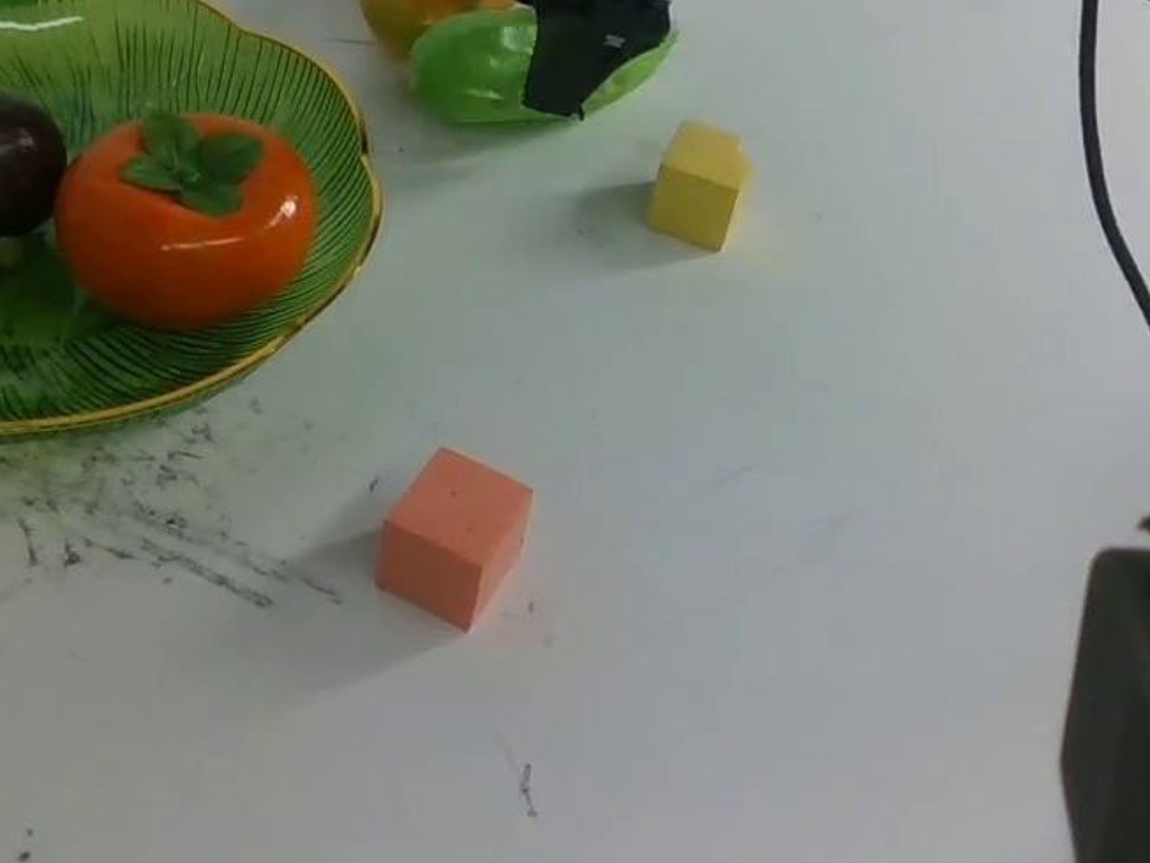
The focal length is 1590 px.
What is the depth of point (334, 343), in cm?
61.0
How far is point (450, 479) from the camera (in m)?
0.521
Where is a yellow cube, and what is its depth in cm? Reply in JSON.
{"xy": [704, 165], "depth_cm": 67.8}
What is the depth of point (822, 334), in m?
0.677
